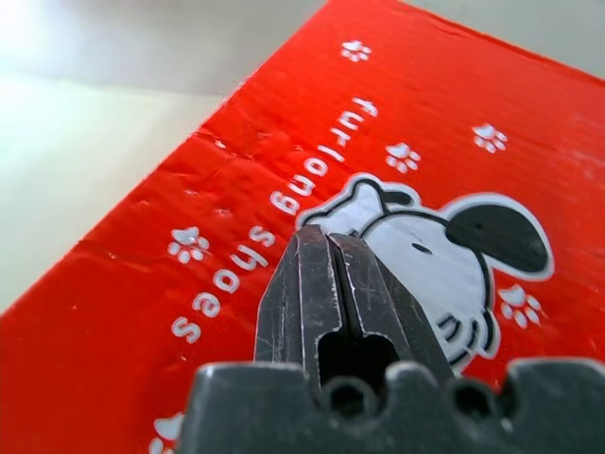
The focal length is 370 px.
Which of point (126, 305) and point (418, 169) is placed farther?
point (418, 169)

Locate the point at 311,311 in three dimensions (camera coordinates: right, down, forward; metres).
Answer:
(0.002, 0.014, 0.063)

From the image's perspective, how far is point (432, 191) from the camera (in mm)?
123

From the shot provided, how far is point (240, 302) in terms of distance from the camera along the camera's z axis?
98 mm

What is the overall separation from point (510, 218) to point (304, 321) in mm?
94

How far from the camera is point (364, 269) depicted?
0.240 feet

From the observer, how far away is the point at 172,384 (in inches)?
3.42

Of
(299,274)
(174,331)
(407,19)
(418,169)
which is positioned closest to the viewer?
(299,274)

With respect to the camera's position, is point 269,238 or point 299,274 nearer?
point 299,274

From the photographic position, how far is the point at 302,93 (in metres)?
0.141

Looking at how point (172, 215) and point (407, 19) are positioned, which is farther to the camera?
point (407, 19)

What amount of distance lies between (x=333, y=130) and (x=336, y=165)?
16mm

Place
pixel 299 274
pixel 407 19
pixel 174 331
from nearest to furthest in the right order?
pixel 299 274, pixel 174 331, pixel 407 19

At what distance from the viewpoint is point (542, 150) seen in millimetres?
139

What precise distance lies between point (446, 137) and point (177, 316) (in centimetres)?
11.0

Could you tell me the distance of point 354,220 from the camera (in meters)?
0.117

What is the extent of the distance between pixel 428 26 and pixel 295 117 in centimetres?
8.9

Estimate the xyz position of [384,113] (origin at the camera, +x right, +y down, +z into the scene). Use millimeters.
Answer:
(32, -42, 140)

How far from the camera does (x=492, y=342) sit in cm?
10.1

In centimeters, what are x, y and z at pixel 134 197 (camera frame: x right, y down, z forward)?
(-4.8, -0.8, 10.9)

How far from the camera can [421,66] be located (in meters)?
0.154

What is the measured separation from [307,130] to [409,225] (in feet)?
0.159

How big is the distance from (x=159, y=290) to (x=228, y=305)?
19 millimetres
